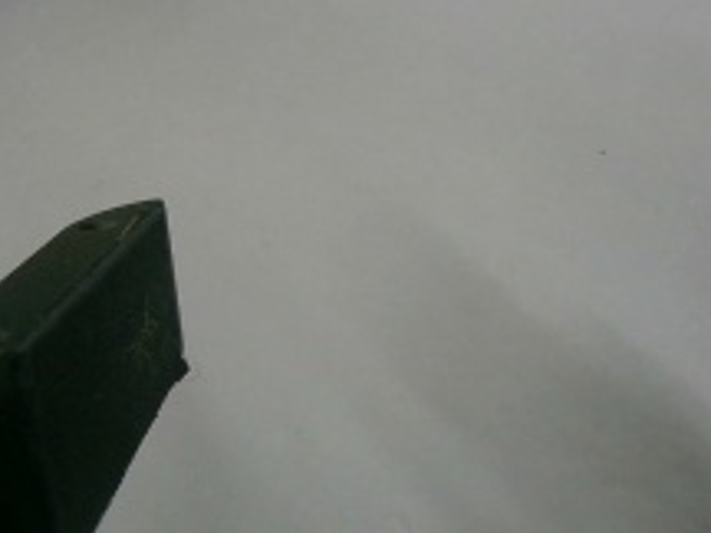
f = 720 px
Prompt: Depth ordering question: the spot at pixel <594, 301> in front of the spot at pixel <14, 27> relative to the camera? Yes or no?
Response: Yes

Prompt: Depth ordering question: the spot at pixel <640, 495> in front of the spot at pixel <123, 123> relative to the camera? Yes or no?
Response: Yes

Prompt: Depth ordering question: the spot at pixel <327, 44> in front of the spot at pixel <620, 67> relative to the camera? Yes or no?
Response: No

